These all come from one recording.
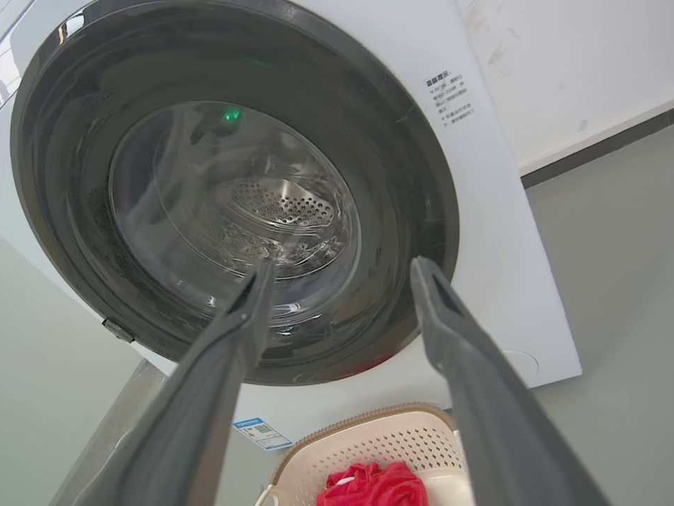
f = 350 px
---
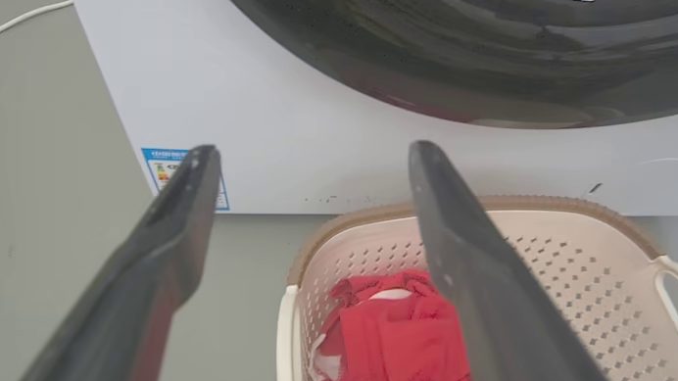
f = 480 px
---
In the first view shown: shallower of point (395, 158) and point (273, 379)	point (395, 158)
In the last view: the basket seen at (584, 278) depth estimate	45.1 centimetres
